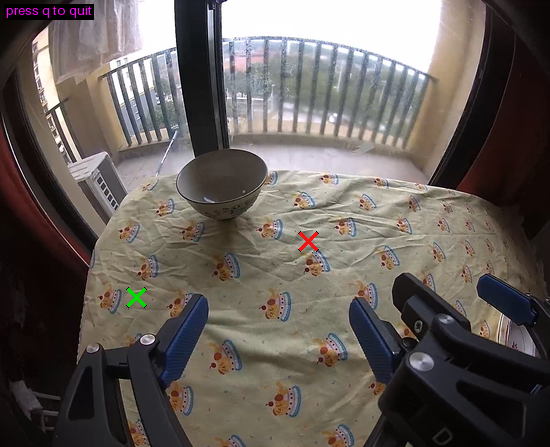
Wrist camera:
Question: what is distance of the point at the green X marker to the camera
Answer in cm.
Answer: Approximately 23.1 centimeters.

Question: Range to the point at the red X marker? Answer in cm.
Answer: Approximately 29.7 centimeters.

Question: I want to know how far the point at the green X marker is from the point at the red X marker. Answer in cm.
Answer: Around 25.5 centimeters.

